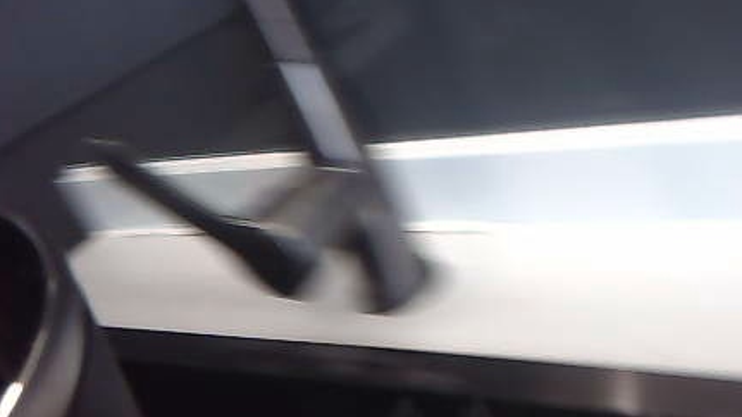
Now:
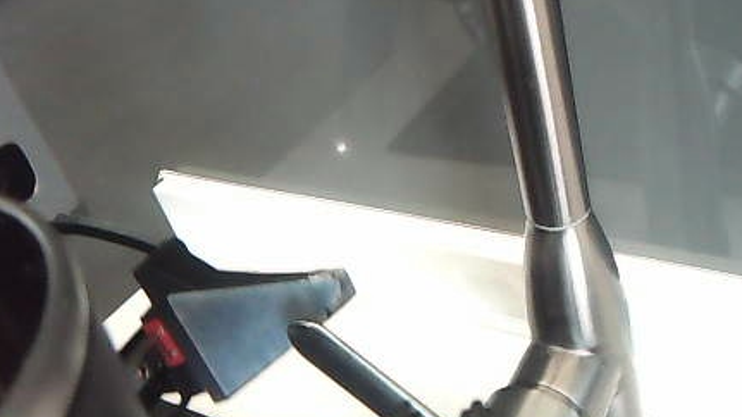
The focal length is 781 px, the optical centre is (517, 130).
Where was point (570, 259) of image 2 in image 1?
[307, 92]
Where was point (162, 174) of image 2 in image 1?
[66, 170]
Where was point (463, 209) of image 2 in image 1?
[292, 133]
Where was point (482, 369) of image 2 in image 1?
hidden
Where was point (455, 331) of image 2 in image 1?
hidden
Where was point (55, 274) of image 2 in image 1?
on the gripper
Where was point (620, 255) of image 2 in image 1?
[408, 142]
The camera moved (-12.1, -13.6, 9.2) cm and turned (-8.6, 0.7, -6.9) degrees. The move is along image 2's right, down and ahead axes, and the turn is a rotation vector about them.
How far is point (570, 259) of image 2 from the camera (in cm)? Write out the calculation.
Match in image 1: (307, 92)
Lens distortion: small
Corrected for the turn = (307, 92) rotated by (8.6, -0.7, 6.9) degrees = (306, -54)
Disparity in y = -54 - 259 = -313 px
Pixels from centre = -54 - 130 = -184 px
Depth = (focal length * move down - pixels from centre * move ahead) / disparity = (781 * (-13.6) - (-184) * 9.2) / (-313) = (-10621.6 - (-1692.8)) / (-313) = -8928.8 / (-313) = 28.5 cm
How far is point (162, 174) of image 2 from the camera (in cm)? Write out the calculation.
Match in image 1: (66, 170)
Lens distortion: small
Corrected for the turn = (66, 170) rotated by (8.6, -0.7, 6.9) degrees = (55, -4)
Disparity in y = -4 - 174 = -178 px
Pixels from centre = -4 - 130 = -134 px
Depth = (focal length * move down - pixels from centre * move ahead) / disparity = (781 * (-13.6) - (-134) * 9.2) / (-178) = (-10621.6 - (-1232.8)) / (-178) = -9388.8 / (-178) = 52.7 cm
